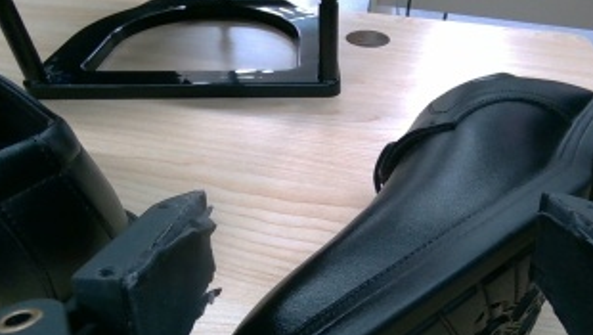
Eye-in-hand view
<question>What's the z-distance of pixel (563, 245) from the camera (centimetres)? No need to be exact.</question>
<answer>8 centimetres.</answer>
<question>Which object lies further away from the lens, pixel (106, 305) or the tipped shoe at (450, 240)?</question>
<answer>The tipped shoe at (450, 240).</answer>
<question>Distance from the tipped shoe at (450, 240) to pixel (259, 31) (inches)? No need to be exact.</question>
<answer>17 inches.</answer>
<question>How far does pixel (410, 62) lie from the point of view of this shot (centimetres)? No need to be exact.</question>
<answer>42 centimetres.</answer>
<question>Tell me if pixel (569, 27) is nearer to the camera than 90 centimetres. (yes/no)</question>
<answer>No.</answer>
